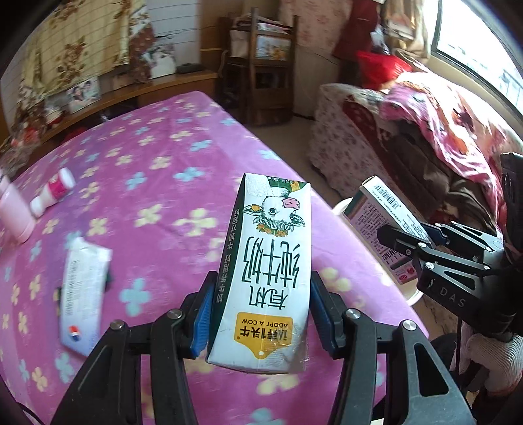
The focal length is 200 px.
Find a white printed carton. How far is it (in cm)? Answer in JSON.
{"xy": [260, 306], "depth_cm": 8.9}
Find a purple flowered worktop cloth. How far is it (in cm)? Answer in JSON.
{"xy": [159, 173], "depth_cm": 29.0}
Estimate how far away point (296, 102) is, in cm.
137.3
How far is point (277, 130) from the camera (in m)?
1.31
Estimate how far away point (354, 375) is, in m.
0.04
